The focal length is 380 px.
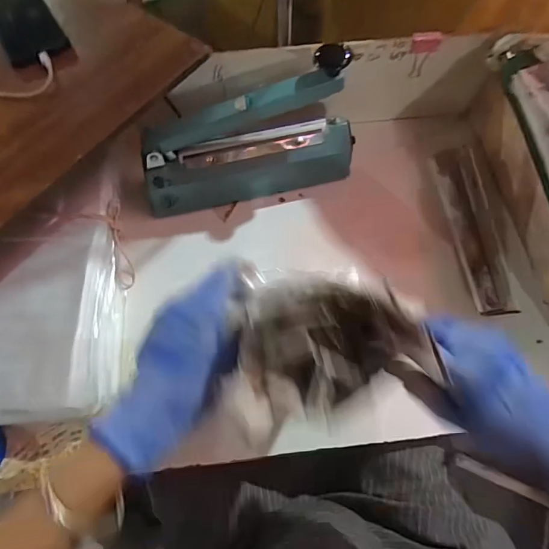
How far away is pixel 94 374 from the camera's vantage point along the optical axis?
43.8 cm

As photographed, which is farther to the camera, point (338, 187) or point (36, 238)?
point (338, 187)

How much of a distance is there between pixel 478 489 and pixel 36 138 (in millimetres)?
1109

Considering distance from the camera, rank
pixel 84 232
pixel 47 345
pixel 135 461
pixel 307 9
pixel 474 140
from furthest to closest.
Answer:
pixel 307 9
pixel 474 140
pixel 84 232
pixel 47 345
pixel 135 461

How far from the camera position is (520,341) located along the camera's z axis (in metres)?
0.50

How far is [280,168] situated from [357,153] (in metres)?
0.15

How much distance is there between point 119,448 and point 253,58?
0.52 metres

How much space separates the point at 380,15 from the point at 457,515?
52.36 inches

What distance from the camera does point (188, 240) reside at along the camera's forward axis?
0.57 m

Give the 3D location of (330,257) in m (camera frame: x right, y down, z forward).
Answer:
(0.082, -0.024, 0.560)

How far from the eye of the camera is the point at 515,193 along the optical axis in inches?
22.50

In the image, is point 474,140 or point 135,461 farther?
point 474,140

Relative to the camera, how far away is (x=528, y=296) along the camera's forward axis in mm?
530

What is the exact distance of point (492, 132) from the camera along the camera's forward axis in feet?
1.96

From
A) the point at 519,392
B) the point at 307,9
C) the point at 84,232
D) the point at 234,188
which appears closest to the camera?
the point at 519,392

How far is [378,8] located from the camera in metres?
1.18

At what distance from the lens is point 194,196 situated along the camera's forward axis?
0.56m

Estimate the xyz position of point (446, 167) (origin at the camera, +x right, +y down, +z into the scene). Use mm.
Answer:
(274, -170, 608)

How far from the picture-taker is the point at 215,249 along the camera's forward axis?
565 millimetres

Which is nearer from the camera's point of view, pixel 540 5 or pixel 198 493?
pixel 198 493

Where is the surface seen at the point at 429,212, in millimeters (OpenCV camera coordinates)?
(236, -94, 580)

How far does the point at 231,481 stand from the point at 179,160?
16.72 inches

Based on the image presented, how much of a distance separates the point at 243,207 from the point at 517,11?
1.894 ft
